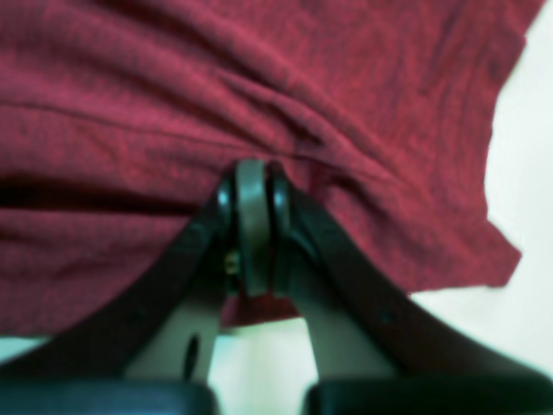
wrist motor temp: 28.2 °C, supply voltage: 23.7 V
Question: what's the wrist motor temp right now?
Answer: 28.2 °C

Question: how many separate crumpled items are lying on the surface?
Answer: just one

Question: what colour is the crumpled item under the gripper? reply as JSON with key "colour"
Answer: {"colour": "dark red"}

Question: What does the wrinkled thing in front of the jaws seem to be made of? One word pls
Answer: Fabric

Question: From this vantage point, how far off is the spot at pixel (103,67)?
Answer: 10.6 centimetres

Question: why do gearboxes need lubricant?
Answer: It cuts friction and wear between the gear teeth and helps carry heat away.

